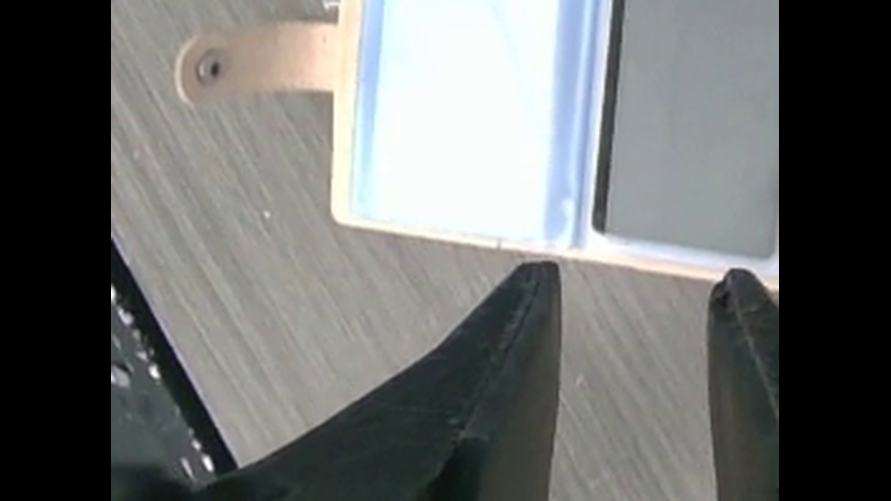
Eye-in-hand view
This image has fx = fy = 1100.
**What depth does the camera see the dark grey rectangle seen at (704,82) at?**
29.3 cm

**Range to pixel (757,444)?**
8.7 cm

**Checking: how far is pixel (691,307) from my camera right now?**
31.4 cm

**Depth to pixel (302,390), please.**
37.6 cm

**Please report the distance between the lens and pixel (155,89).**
38.1 cm

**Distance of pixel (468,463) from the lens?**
8.4 cm

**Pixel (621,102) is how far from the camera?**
30.4 cm

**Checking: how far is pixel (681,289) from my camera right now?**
31.4 cm

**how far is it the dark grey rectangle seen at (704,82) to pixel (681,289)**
6.2 cm

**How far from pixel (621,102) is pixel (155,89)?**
16.3 cm

